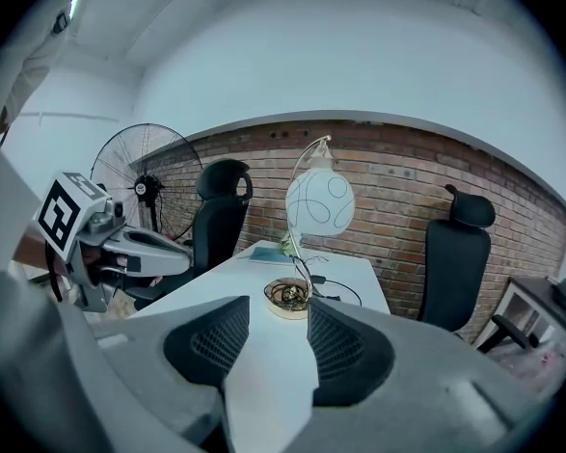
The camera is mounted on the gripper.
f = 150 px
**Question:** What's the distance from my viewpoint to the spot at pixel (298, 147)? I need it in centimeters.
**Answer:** 74.1cm

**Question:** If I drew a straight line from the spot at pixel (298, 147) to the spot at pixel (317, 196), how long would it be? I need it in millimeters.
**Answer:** 648mm

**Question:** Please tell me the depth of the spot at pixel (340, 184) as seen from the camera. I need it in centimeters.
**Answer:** 22.2cm

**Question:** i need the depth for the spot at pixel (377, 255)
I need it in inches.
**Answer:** 27.3in

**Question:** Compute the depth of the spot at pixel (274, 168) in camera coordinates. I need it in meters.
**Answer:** 0.813m

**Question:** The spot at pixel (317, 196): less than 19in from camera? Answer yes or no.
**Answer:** Yes

